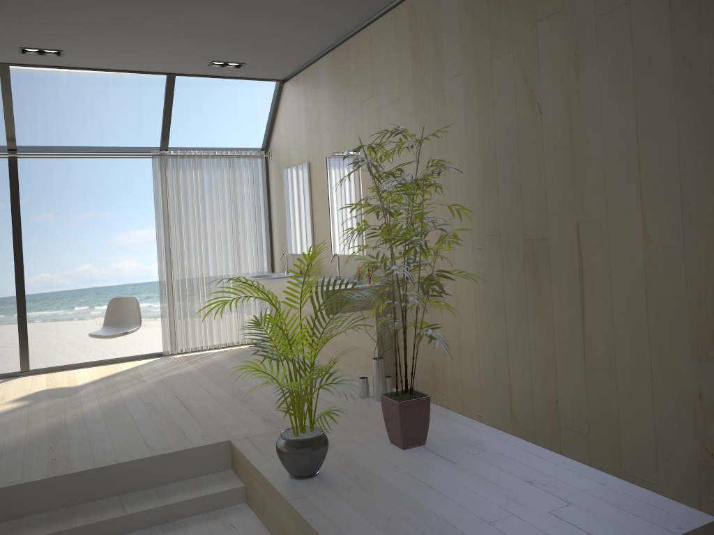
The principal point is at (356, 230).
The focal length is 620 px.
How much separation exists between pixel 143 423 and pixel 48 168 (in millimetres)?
12984

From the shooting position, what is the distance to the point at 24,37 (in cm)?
459

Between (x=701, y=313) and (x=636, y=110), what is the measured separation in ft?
2.86

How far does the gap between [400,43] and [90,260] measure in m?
13.4

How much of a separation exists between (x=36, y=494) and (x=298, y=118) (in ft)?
12.8

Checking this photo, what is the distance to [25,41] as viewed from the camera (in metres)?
4.66

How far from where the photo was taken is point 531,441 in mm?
3292

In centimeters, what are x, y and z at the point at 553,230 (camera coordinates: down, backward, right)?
(0, -307, 98)

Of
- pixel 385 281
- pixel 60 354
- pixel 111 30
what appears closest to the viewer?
pixel 385 281

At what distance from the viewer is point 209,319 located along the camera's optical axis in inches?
254

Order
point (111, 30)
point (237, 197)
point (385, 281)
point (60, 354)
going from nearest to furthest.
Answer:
point (385, 281) → point (111, 30) → point (237, 197) → point (60, 354)

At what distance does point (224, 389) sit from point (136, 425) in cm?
91

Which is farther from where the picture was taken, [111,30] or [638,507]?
[111,30]

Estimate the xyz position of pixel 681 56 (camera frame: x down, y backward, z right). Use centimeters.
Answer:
(-68, -241, 127)

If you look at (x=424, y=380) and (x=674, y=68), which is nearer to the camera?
(x=674, y=68)

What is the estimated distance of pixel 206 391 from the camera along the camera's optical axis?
15.7ft

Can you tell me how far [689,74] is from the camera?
2.39m

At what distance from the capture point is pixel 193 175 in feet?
21.1

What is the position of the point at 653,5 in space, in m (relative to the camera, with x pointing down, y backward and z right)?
(-0.92, -2.51, 1.21)

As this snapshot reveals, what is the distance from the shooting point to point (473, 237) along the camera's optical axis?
12.0 feet

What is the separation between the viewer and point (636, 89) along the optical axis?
2604 mm

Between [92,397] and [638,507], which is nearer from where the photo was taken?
[638,507]

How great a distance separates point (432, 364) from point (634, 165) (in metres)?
2.01
